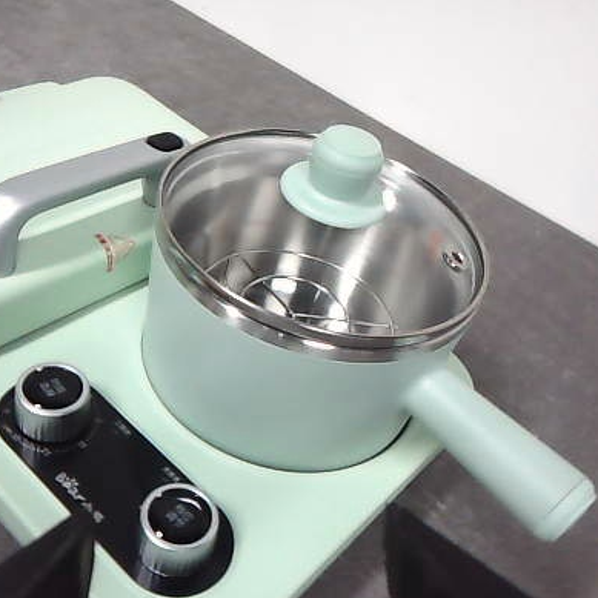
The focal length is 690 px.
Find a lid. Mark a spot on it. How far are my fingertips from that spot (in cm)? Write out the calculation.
Where the fingertips would meet: pixel (243, 529), depth ≈ 12.3 cm
Lid: pixel (312, 242), depth ≈ 35.0 cm
Ahead = object depth − fingertip depth = 35.0 − 12.3 = 22.7 cm
Right of the fingertips ≈ 3.7 cm
Down from the fingertips ≈ -9.1 cm
Total distance = √(ahead² + right² + down²) = √(22.7² + 3.7² + (-9.1)²) = 24.7 cm
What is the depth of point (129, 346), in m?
0.371
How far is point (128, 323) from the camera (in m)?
0.382
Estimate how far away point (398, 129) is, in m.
0.748
